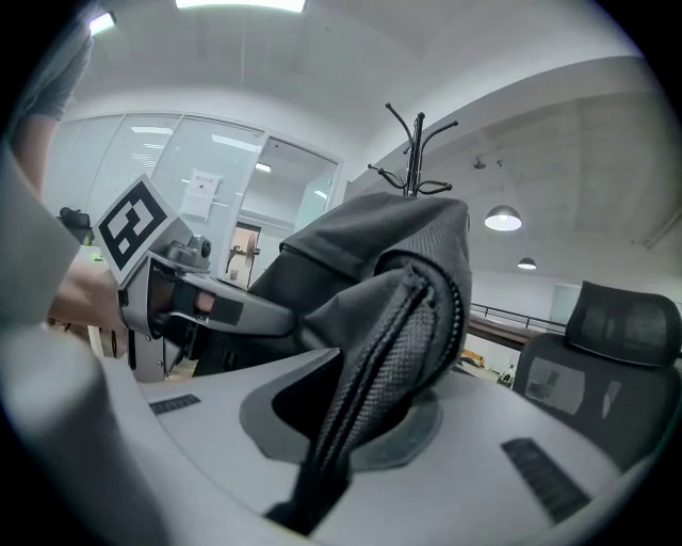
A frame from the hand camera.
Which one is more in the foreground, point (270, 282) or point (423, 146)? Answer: point (270, 282)
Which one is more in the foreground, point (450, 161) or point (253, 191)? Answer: point (450, 161)
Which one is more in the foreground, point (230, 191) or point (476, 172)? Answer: point (230, 191)
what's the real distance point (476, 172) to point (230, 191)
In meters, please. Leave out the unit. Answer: 3.5
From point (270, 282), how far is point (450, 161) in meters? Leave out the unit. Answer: 3.3
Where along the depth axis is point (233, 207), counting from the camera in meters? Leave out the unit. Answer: 1.3
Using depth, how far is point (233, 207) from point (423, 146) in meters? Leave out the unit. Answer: 1.6
